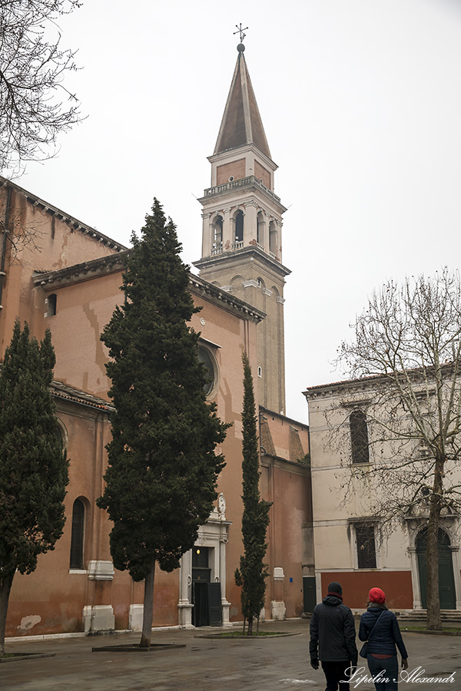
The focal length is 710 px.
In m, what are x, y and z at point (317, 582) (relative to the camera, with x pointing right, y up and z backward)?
(3.85, -10.46, -31.34)

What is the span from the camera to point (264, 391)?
5259 centimetres

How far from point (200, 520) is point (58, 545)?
5.89 m

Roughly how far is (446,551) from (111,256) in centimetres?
1767

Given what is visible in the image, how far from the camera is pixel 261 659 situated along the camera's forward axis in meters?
14.0

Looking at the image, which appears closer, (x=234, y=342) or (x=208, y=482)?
(x=208, y=482)

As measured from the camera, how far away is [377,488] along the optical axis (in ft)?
101

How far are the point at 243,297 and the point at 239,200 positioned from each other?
8495mm

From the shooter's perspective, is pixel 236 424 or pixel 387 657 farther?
pixel 236 424

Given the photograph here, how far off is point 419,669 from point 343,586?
19.5 m

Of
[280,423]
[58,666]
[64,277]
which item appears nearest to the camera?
[58,666]

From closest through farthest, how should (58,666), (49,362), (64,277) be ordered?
1. (58,666)
2. (49,362)
3. (64,277)

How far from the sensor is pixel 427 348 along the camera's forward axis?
2383 centimetres

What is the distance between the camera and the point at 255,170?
56.4 m

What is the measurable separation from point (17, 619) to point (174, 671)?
8214mm

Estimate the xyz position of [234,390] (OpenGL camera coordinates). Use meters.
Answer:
(0.17, -1.81, -28.56)

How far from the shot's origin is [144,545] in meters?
15.7

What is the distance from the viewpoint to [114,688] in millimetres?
9914

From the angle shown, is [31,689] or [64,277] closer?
[31,689]

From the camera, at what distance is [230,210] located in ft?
183

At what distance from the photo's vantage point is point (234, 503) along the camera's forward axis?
89.0 feet

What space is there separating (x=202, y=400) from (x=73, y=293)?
10.8 meters

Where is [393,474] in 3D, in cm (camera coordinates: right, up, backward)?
(648, -516, -2834)
